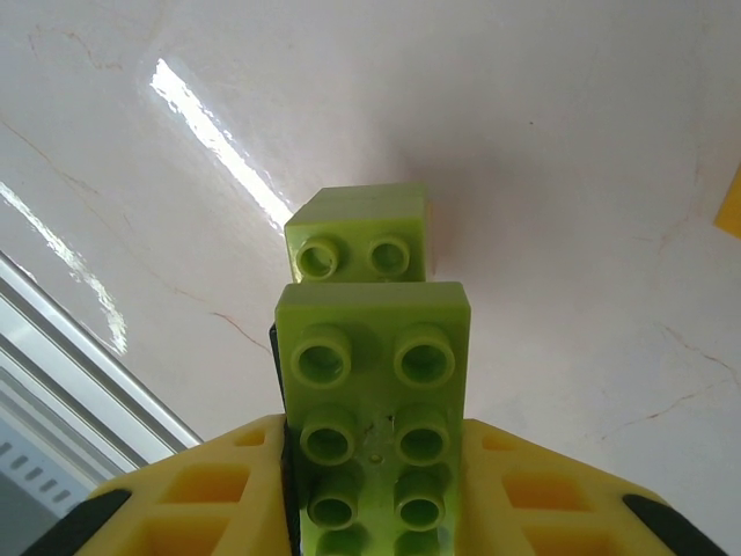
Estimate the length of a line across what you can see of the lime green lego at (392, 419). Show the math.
Physical size ≈ 3.1 cm
Edge pixels: (288, 419), (461, 419)
Size in the image = 461 - 288 = 173 px
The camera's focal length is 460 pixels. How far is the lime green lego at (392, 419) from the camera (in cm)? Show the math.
Depth = focal length * physical size / size in the image = 460 * 3.1 / 173 = 8.2 cm
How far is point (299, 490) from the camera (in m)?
0.08
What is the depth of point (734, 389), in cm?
18.7
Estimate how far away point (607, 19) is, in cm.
14.3
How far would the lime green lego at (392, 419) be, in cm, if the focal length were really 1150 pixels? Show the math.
Depth = focal length * physical size / size in the image = 1150 * 3.1 / 173 = 20.6 cm
